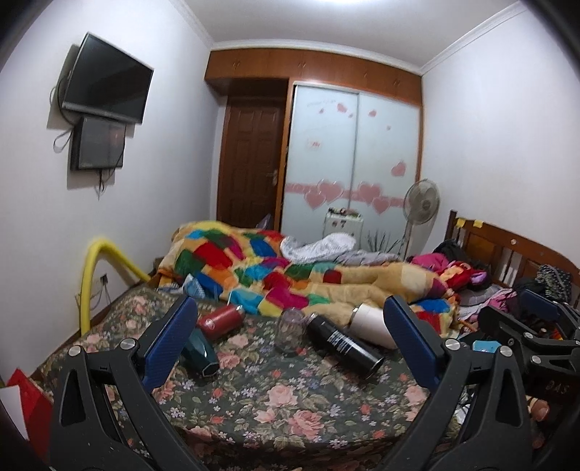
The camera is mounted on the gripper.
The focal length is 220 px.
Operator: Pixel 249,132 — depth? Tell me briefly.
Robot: Approximately 272.8 cm.
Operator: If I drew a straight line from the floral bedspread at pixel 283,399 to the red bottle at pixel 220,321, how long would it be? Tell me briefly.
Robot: roughly 22.5 cm
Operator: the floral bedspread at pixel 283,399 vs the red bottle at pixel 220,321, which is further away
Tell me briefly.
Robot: That would be the red bottle.
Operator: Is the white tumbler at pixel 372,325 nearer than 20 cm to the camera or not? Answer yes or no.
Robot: No.
